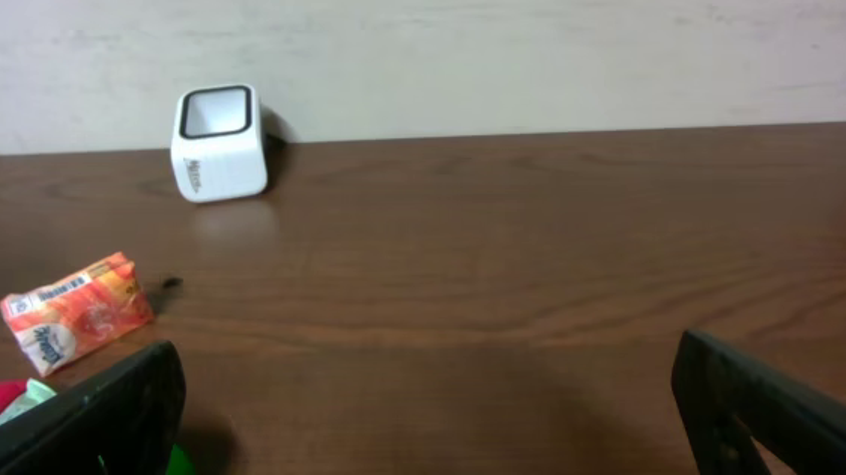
The real-world width of the white barcode scanner is close to 8.7 cm.
The white barcode scanner appears at a camera distance of 49.8 cm.
